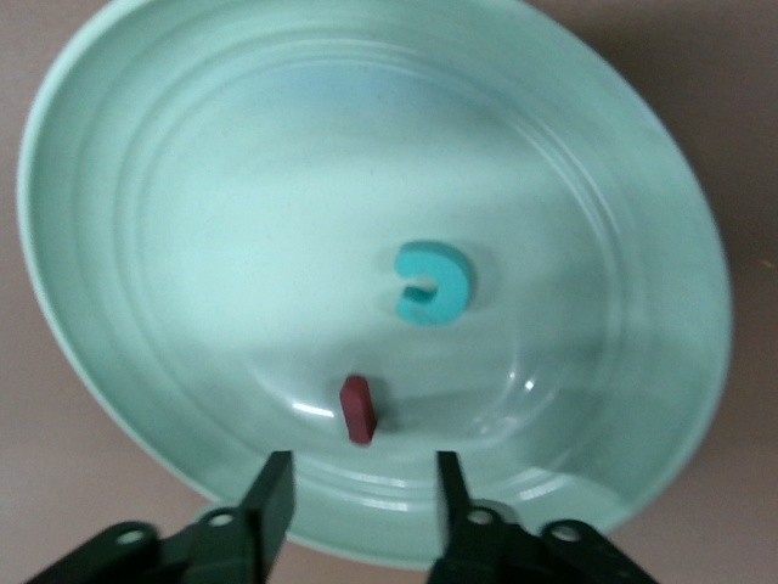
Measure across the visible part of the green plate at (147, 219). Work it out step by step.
Actual span ~ 18.8 cm
Edges: (33, 284), (728, 284)
Span in the image = 728 - 33 = 695 px
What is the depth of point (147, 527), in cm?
11.0
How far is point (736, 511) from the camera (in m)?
0.165
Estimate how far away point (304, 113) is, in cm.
11.8
